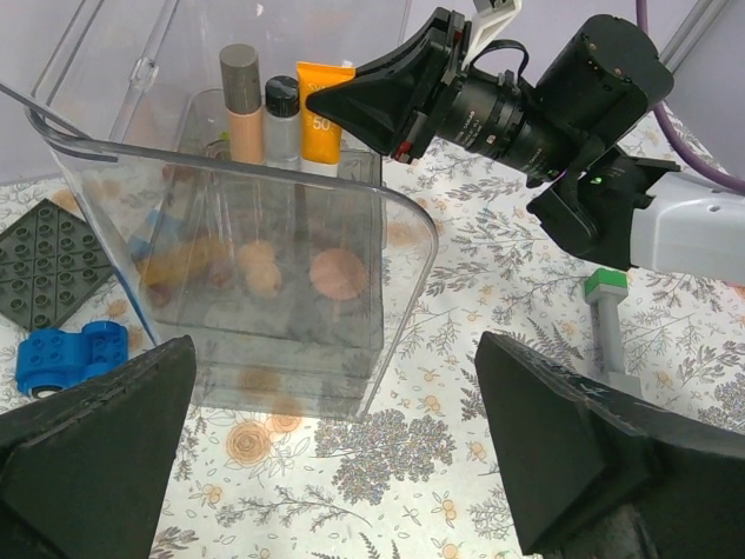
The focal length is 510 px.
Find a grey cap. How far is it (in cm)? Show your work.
Location: (238, 55)
Edges: (237, 43), (245, 113)
Span in pixels = sqrt((245 - 237)**2 + (113 - 43)**2) = 70 px
Physical span ~ 5.3 cm
Distance from the camera = focal length * physical span / span in pixels = 510 * 5.3 / 70 = 38.6 cm
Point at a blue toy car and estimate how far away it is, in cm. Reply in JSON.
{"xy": [64, 358], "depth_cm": 44.9}
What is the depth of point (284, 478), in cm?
44.8
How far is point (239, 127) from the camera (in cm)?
43.6
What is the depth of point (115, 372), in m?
0.107
